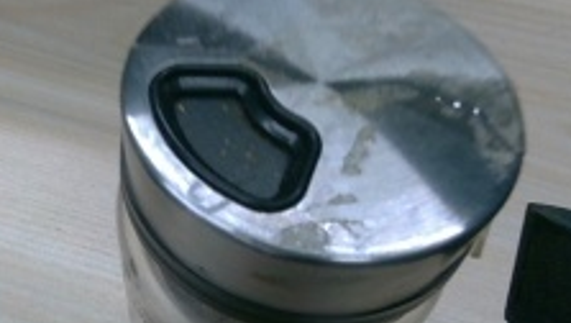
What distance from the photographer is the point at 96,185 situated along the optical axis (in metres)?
0.19

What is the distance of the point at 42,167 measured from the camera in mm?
188

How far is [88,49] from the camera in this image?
230 mm

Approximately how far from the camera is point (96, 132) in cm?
20.2

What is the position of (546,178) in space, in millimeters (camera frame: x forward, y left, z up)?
(225, -95, -6)

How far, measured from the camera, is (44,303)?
15.8 centimetres

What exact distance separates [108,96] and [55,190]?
4.9cm

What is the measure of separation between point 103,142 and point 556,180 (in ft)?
0.55

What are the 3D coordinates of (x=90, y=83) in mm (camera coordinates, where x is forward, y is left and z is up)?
(217, 79, 32)

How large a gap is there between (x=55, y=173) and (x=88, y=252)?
0.115 feet

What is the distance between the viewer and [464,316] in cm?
18.3

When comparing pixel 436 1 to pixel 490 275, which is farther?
pixel 436 1

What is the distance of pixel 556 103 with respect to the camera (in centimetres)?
25.2

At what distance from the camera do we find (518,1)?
296 mm

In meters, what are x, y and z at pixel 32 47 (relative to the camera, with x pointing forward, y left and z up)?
(0.225, 0.108, 0.049)

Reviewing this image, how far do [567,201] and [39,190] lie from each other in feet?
0.62

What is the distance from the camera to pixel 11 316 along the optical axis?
154 millimetres

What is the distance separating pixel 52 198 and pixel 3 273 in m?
0.03

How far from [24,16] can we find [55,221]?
113mm
